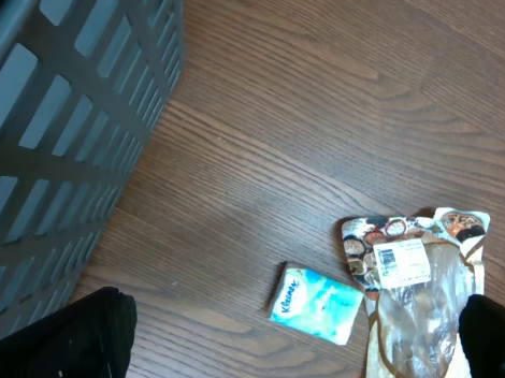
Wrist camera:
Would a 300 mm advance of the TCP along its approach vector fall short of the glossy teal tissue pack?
No
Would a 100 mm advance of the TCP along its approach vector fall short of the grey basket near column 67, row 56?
No
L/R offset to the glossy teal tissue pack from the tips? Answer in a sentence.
The sideways correction needed to align the end effector with the glossy teal tissue pack is 20 mm right.
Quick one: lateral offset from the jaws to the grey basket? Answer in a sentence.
With respect to the gripper tips, the lateral displacement of the grey basket is 81 mm left.
